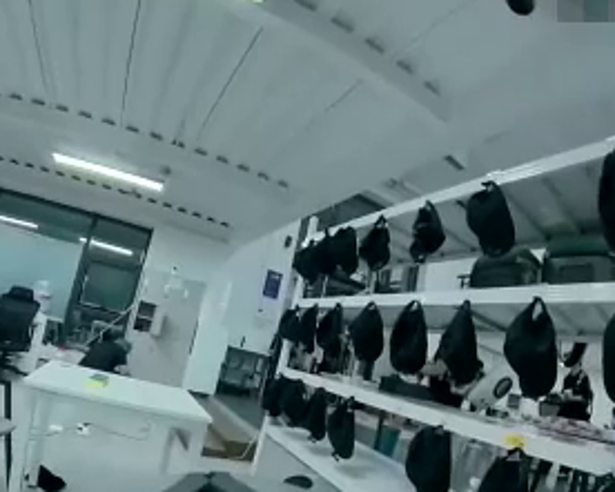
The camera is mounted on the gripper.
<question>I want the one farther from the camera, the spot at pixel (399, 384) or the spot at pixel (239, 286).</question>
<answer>the spot at pixel (239, 286)</answer>
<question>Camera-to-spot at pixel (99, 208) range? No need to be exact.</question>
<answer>14 feet</answer>
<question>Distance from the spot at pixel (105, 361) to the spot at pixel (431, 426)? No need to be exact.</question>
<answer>11 feet</answer>
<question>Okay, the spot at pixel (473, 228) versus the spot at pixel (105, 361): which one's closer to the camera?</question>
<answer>the spot at pixel (473, 228)</answer>
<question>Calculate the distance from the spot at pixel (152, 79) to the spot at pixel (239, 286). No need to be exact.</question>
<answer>10 feet</answer>
